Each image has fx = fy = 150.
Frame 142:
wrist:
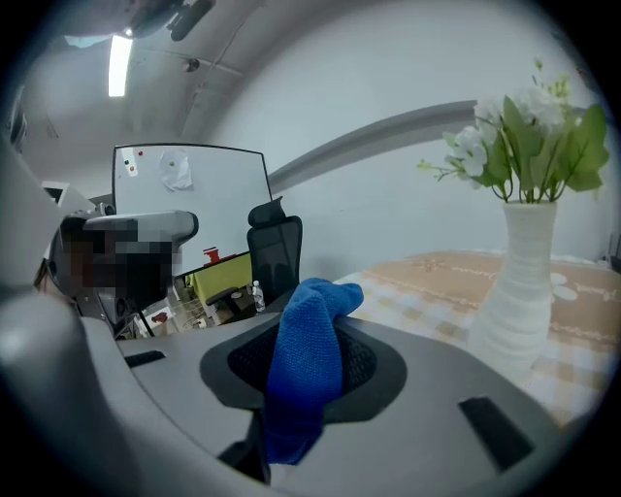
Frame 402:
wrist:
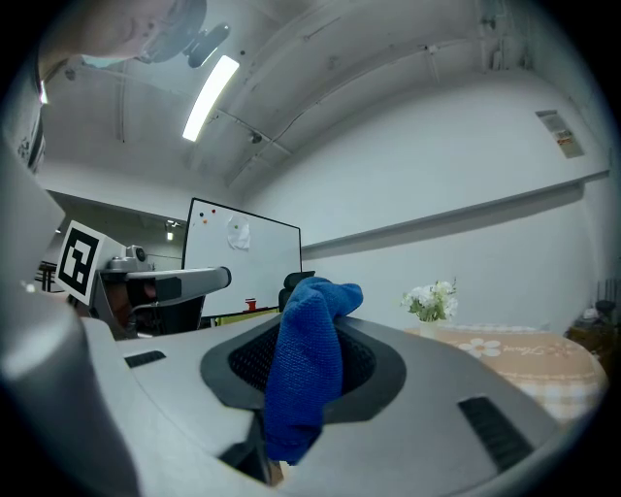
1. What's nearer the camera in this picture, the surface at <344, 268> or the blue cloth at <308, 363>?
The blue cloth at <308, 363>.
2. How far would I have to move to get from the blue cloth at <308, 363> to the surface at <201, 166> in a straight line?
3646 mm.
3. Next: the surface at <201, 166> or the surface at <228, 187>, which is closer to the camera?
The surface at <201, 166>.
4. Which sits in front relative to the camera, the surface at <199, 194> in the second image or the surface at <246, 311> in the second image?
The surface at <246, 311> in the second image.
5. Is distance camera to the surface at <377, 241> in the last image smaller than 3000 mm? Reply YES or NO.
YES.
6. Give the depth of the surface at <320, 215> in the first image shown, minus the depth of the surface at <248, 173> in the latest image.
-1401 mm.
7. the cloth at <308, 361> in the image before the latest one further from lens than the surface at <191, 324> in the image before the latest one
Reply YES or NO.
NO.
